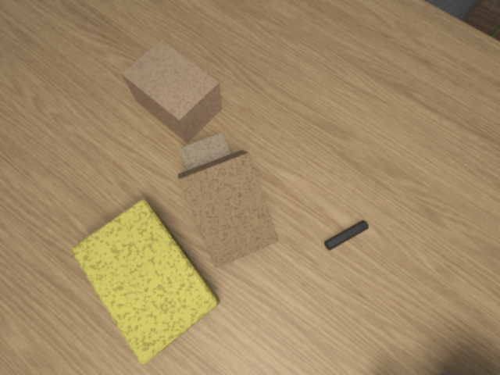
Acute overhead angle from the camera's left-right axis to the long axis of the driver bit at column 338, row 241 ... 28°
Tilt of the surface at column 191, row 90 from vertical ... 90°
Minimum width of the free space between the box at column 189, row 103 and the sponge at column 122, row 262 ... 0.076 m
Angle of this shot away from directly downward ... 18°
